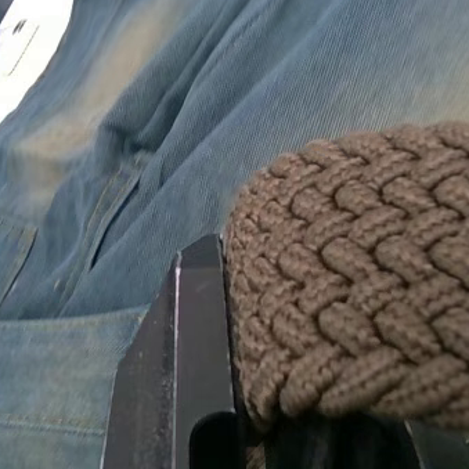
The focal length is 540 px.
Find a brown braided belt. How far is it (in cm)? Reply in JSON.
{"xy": [455, 277], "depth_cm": 5.6}
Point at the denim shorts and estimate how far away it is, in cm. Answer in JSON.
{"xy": [282, 29], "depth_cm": 22.1}
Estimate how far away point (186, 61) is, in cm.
25.3
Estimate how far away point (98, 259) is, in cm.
22.0
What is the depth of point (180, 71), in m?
0.252
